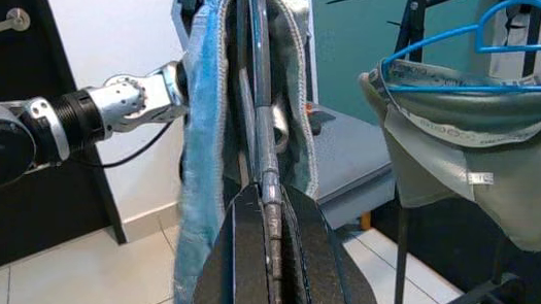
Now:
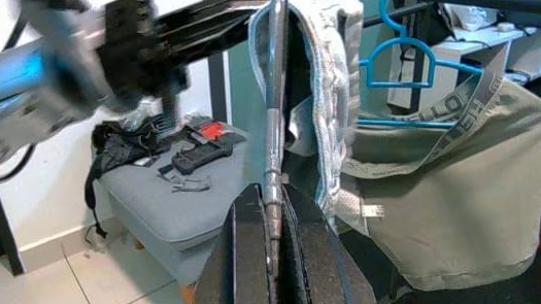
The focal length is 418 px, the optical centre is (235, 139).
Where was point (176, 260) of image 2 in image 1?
hidden
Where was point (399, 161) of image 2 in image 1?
[511, 128]
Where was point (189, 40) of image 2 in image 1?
moved
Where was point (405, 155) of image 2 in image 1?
[518, 121]
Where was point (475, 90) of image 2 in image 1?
out of view
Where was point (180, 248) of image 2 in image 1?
hidden
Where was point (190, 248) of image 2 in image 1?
hidden
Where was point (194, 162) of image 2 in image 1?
hidden
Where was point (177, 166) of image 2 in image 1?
hidden
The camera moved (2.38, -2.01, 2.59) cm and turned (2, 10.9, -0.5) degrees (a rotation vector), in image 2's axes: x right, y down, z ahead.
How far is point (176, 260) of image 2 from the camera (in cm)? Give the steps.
Same point in image 1: hidden, so can't triangulate
Depth ~ 99.8 cm
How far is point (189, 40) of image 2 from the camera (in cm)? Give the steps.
Same point in image 1: it moved, so can't triangulate
Depth ~ 24.4 cm
